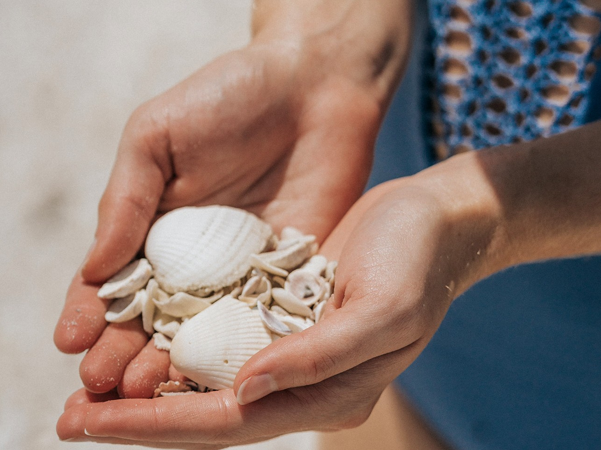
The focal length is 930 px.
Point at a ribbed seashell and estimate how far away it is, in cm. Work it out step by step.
Location: (204, 247)
Edges: (149, 260), (271, 231)
Apparent size = √((271 - 149)² + (260 - 231)²) = 125 px
True size ≈ 4.6 cm
Distance from the camera = focal length × true size / apparent size = 930 × 4.6 / 125 = 34.2 cm
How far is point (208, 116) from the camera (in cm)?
35.9
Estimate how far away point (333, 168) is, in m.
0.383
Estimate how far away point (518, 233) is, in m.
0.326
